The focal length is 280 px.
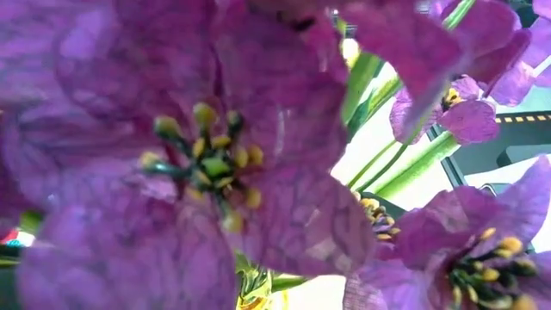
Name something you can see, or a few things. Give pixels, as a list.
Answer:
- purple blooms (215, 155)

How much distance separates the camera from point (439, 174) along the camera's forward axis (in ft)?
1.194

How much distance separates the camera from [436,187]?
352mm
